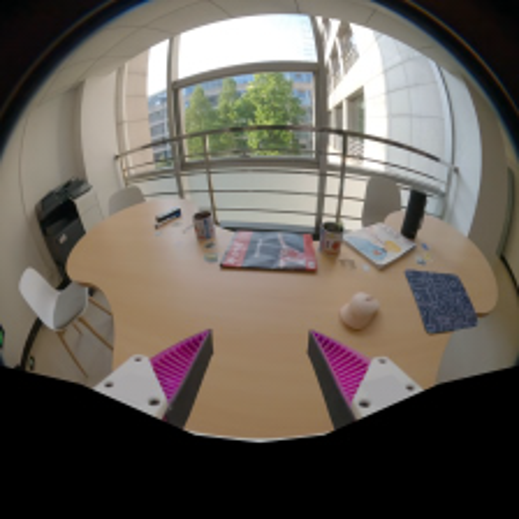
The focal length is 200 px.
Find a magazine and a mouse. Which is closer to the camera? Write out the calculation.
Magazine: pixel (269, 249), depth ≈ 66.0 cm
Mouse: pixel (360, 309), depth ≈ 39.8 cm
Depths: 39.8 < 66.0
Answer: mouse
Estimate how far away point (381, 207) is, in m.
1.308
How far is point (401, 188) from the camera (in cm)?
157.9
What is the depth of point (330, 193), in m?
1.821
